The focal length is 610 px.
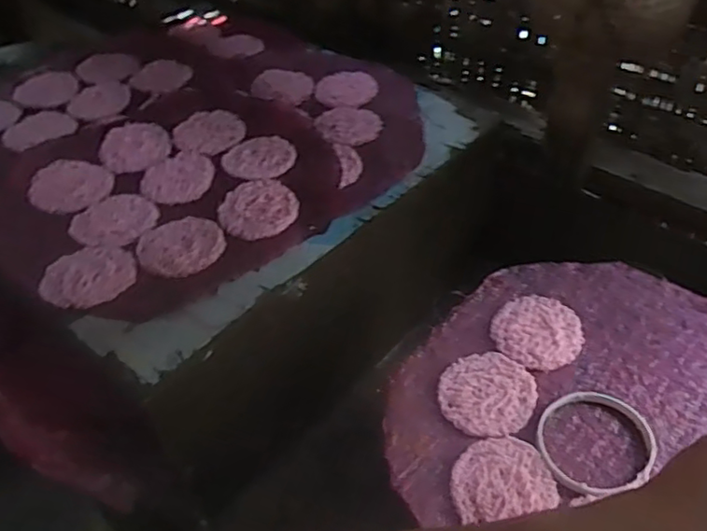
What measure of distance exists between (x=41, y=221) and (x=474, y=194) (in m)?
0.495

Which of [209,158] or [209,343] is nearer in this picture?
[209,343]

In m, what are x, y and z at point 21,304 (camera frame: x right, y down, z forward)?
(-0.409, 0.050, 0.787)

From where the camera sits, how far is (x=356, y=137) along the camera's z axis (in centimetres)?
72.4

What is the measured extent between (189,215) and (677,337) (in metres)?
0.489

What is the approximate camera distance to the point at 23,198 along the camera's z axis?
68.6 cm

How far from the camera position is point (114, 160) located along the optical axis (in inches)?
28.01

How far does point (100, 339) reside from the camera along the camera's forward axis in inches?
20.46

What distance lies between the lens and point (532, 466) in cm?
44.9

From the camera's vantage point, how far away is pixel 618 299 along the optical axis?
1.853 feet

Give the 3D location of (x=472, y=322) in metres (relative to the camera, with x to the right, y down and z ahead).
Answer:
(0.111, 0.053, 0.560)

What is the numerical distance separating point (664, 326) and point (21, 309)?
742 mm

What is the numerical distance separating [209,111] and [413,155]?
25.3 centimetres

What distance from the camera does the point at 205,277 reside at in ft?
1.913

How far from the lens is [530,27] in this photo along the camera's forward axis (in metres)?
0.879

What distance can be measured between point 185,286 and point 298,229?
12.5 cm

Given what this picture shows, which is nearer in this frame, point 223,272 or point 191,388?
point 191,388

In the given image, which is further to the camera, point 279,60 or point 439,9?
point 439,9

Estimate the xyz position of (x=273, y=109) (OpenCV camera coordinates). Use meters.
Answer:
(-0.096, -0.189, 0.766)

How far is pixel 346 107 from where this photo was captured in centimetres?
76.9

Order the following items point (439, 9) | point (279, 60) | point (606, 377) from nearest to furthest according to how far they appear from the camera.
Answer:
point (606, 377) < point (279, 60) < point (439, 9)

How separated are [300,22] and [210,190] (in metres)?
0.647

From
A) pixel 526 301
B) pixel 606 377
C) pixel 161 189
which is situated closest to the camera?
pixel 606 377
